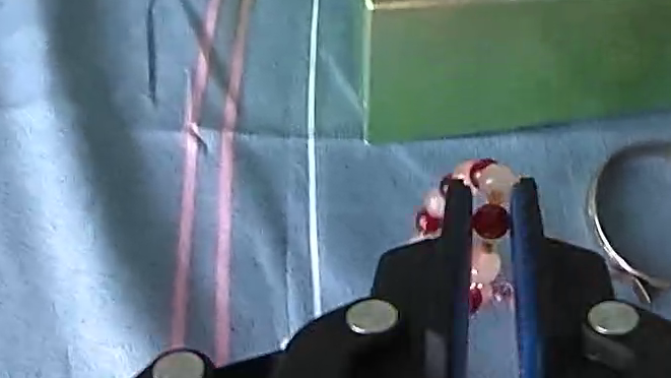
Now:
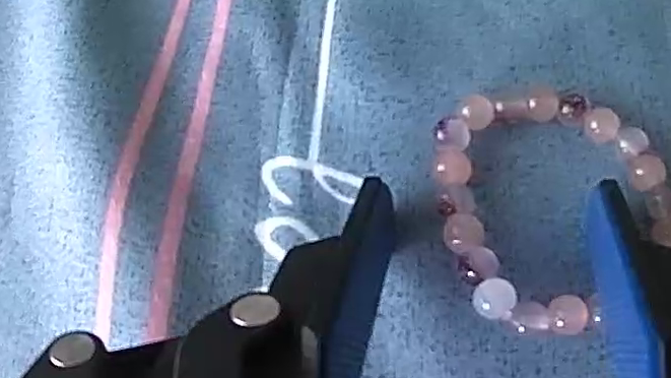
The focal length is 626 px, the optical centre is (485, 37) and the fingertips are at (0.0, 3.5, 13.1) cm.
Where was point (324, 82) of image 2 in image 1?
[317, 277]
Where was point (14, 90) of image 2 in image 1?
[48, 274]
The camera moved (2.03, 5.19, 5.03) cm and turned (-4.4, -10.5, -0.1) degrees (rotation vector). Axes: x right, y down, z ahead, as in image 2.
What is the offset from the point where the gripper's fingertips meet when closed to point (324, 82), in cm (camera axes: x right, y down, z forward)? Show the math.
In image 1: (317, 277)
Lens distortion: too large to triangulate
Depth ≈ 14.8 cm
Right of the camera = (x - centre x) * depth / focal length = (324 - 485) * 14.8 / 626 = -3.8 cm
Down from the camera = (y - centre y) * depth / focal length = (82 - 37) * 14.8 / 626 = 1.1 cm
Offset = (right, down, depth) - fingertips = (-3.8, 1.1, 14.8) - (0.0, 3.5, 13.1) = (-3.8, -2.4, 1.7) cm
Would closing now pinch that exact spot? no
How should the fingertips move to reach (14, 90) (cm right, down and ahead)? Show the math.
In image 1: (48, 274)
Lens distortion: large, but it has little effect on this depth
With the camera's turn undone = (48, 274) rotated by (4.4, 10.5, 0.1) degrees = (208, 200)
Disparity in x = 208 - 14 = 194 px
Pixels from centre = 208 - 485 = -277 px
Depth = (focal length * move right - pixels from centre * move ahead) / disparity = (626 * 2.03 - (-277) * 5.03) / 194 = (1270.78 - (-1393.31)) / 194 = 2664.09 / 194 = 13.7 cm
Right of the camera ≈ -13.1 cm
Down from the camera ≈ 1.5 cm
Offset = (right, down, depth) - fingertips = (-13.1, 1.5, 13.7) - (0.0, 3.5, 13.1) = (-13.1, -2.0, 0.6) cm
Would closing now pinch that exact spot? no
